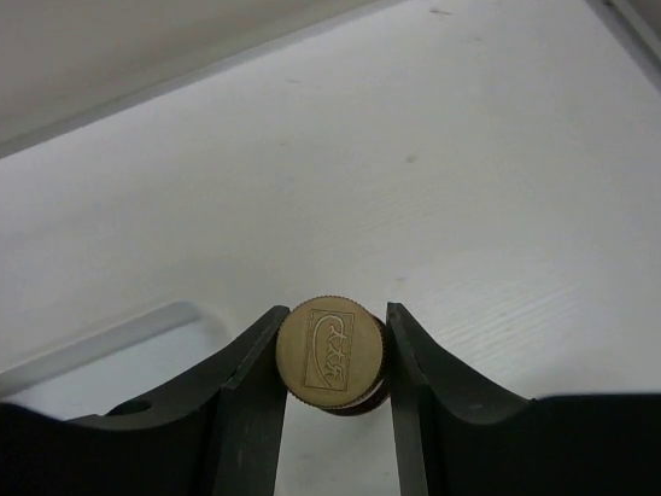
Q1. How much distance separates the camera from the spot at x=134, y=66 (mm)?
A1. 410 mm

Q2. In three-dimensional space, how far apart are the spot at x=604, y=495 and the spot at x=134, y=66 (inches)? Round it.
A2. 18 in

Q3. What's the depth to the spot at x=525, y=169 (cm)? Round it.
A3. 32 cm

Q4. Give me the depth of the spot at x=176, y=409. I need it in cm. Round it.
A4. 7 cm

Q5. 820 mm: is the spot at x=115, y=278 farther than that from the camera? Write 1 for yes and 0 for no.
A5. 0

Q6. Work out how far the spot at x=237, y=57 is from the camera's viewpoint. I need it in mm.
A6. 399 mm

